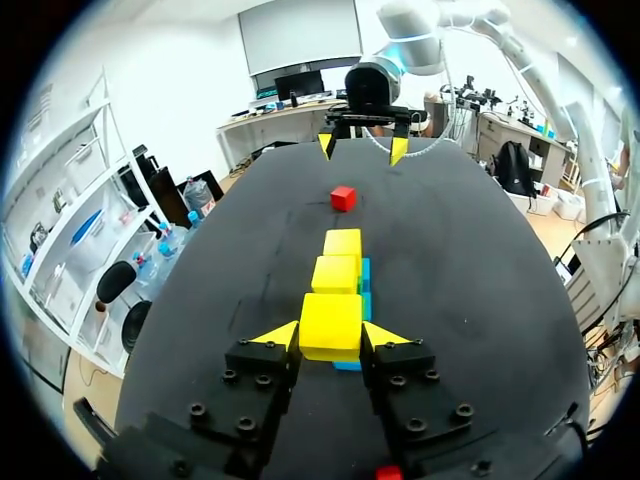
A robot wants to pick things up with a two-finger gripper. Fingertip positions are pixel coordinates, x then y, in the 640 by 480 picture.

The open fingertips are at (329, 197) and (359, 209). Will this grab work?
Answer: Yes

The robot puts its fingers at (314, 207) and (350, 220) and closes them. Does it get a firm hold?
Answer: No

